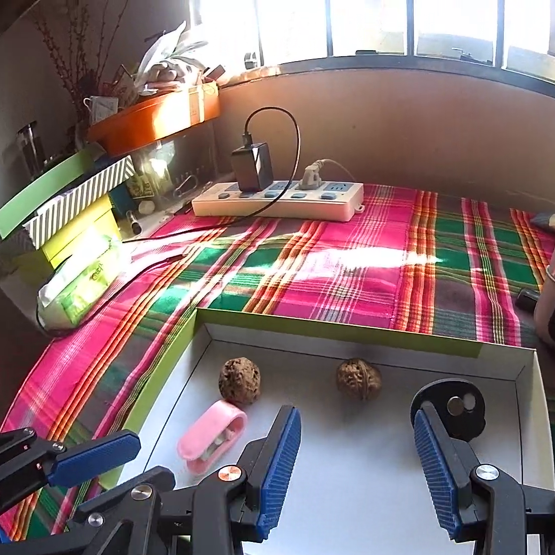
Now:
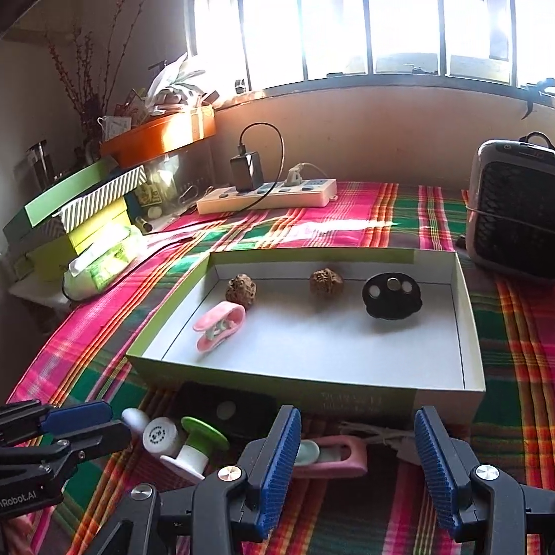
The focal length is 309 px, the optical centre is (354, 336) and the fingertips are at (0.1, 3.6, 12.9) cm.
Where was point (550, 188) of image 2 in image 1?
out of view
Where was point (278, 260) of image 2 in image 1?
[291, 332]
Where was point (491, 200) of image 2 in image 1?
out of view
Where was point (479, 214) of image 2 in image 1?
out of view
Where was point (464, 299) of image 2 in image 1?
[540, 426]
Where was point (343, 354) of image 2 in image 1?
[382, 502]
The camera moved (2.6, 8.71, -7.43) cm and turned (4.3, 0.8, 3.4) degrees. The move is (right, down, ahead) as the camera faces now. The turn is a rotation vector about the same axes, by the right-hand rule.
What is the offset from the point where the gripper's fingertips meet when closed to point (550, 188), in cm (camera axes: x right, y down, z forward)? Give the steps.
Same point in image 1: out of view, so can't triangulate
Depth ~ 20.1 cm
Right of the camera ~ 16.6 cm
Down from the camera ~ -12.5 cm
Offset = (right, down, depth) - fingertips = (16.6, -12.5, 20.1) - (0.1, 3.6, 12.9) = (16.5, -16.1, 7.2) cm
Is that point where the fingertips would close? no
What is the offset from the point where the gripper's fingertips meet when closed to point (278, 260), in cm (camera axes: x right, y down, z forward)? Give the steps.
Same point in image 1: (291, 332)
Lens distortion: small
Corrected for the turn = (291, 332) rotated by (-4.3, -0.8, -3.4) degrees = (287, 359)
Parallax in y = 359 - 260 = 99 px
Pixels from centre = 359 - 336 = 23 px
Depth = (focal length * move down - pixels from centre * move ahead) / parallax = (309 * 8.71 - 23 * (-7.43)) / 99 = (2691.39 - (-170.89)) / 99 = 2862.28 / 99 = 28.9 cm
Right of the camera ~ -7.4 cm
Down from the camera ~ -7.4 cm
Offset = (right, down, depth) - fingertips = (-7.4, -7.4, 28.9) - (0.1, 3.6, 12.9) = (-7.5, -11.0, 16.0) cm
Is that point where the fingertips would close? no
